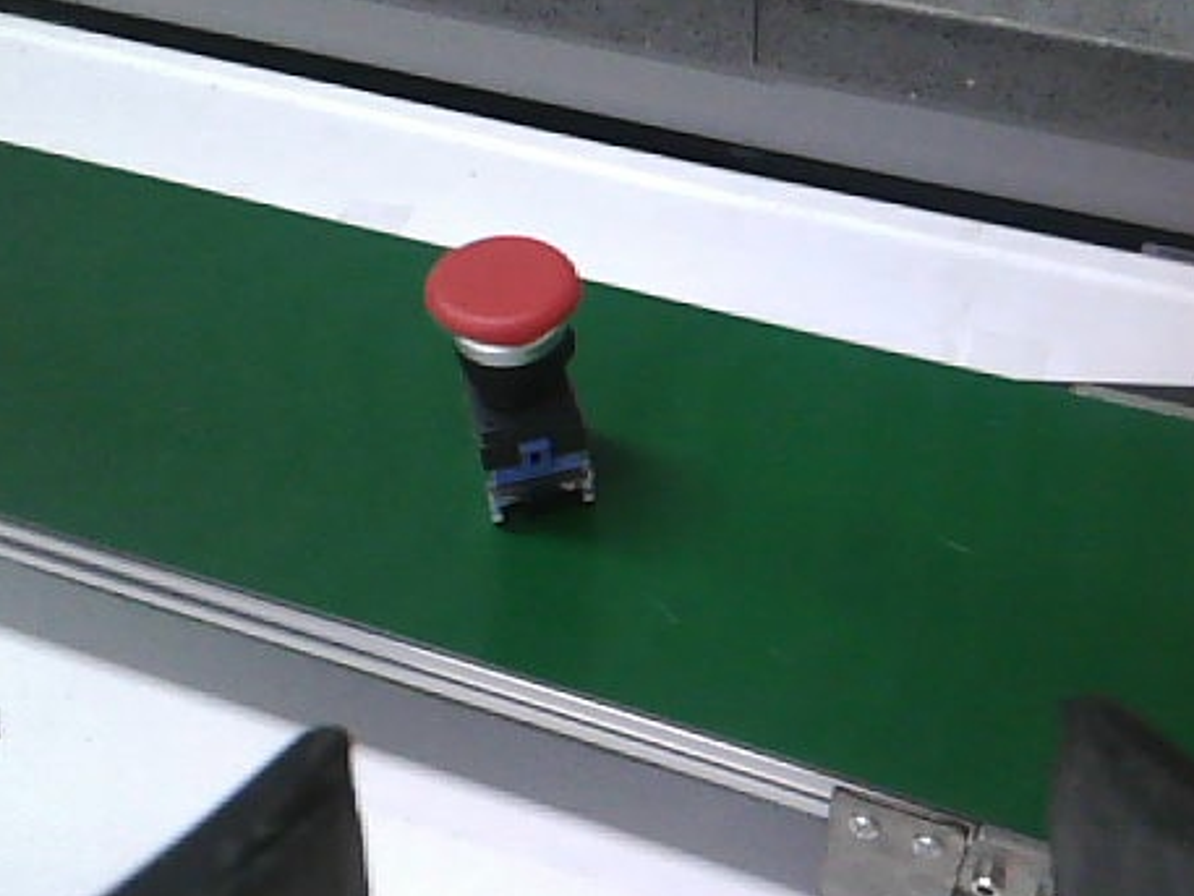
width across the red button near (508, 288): 4cm.
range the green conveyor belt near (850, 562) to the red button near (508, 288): 12cm.
